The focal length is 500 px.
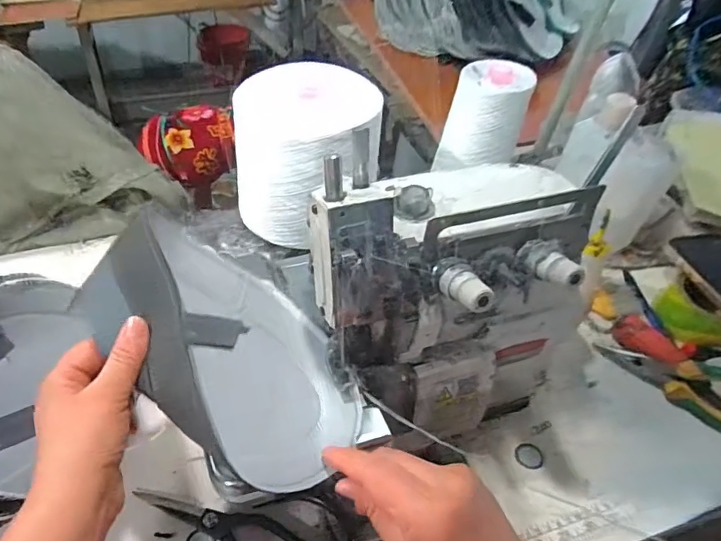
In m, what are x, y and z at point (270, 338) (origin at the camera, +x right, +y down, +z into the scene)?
(-0.074, 0.056, 0.392)

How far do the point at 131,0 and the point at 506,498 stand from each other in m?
1.53

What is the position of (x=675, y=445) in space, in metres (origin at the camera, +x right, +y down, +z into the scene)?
(0.295, 0.170, 0.502)

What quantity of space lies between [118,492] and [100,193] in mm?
434

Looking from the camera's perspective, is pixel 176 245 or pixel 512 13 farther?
pixel 512 13

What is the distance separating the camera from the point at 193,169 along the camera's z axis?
130.1 cm

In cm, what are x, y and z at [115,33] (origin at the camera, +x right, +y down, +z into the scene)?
(-110.5, -104.6, 224.4)

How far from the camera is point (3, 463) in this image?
350 millimetres

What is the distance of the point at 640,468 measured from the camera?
0.48 metres

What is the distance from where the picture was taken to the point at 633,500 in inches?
17.78

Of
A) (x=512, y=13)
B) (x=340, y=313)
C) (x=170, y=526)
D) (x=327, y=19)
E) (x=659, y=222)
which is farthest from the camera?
(x=327, y=19)

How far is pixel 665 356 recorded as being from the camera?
0.53 metres

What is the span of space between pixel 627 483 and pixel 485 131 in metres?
0.40

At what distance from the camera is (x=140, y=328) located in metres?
0.32

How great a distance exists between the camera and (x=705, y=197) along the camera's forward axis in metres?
0.71

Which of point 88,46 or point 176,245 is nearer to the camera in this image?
point 176,245

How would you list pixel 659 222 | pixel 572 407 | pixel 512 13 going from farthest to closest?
pixel 512 13 → pixel 659 222 → pixel 572 407

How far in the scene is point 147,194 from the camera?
635 mm

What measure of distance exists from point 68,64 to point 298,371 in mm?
1673

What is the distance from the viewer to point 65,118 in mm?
565

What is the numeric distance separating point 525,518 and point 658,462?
0.15 metres

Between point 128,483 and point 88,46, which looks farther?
point 88,46

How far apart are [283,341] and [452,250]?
0.15 m
